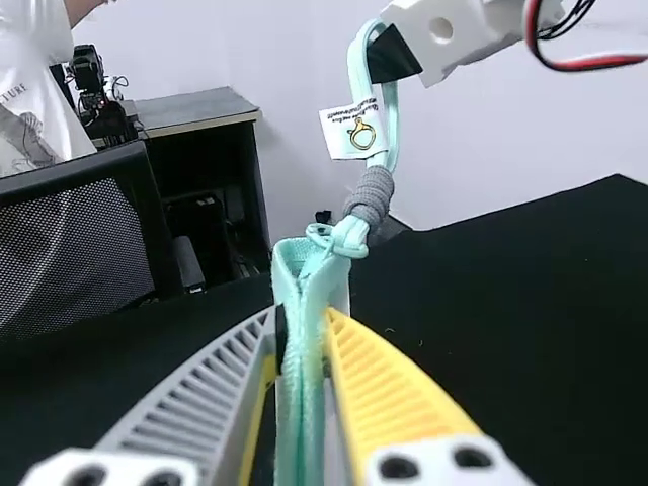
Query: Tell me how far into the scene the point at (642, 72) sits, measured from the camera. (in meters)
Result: 0.772
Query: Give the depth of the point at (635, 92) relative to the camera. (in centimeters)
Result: 79.1
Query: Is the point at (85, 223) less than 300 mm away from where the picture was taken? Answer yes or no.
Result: No
